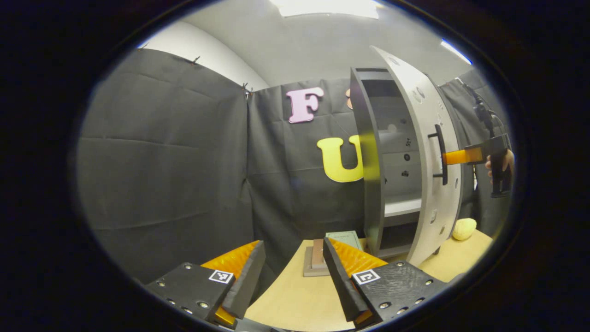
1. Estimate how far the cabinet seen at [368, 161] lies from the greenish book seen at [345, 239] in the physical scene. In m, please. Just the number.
0.478
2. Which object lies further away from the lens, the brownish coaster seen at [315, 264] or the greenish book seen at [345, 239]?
greenish book
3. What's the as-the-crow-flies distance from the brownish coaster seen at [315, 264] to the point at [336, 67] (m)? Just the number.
2.928
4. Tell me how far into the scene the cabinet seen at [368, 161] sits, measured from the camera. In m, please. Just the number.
0.579
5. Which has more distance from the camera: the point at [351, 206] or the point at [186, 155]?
point at [351, 206]
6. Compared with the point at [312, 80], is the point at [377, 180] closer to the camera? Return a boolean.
true
